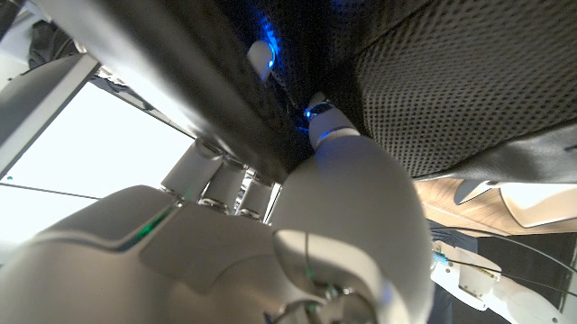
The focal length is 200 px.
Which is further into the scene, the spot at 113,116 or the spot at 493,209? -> the spot at 113,116
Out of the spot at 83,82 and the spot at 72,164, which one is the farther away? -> the spot at 72,164
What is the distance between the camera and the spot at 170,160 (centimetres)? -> 207 cm
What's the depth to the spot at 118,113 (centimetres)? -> 159 cm
